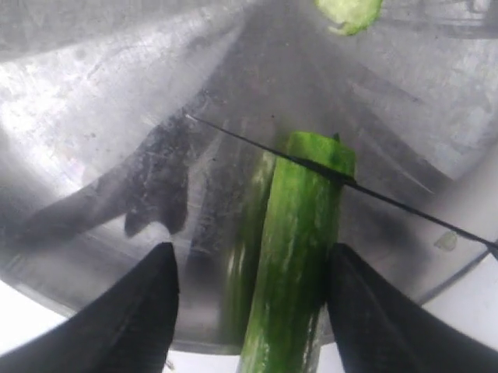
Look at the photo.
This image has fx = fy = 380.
> How far is it, along the gripper's heading, from the fingertips to the plate at x=101, y=101, in centimeters?
1.7 cm or so.
> How much lateral travel brings the tool tip in line with the plate at x=101, y=101, in centimeters?
About 4.7 cm to the left.
> In the gripper frame, how far must I translate up or down so I'm aligned with the plate at x=101, y=101, in centimeters?
I'd say 5.0 cm up.
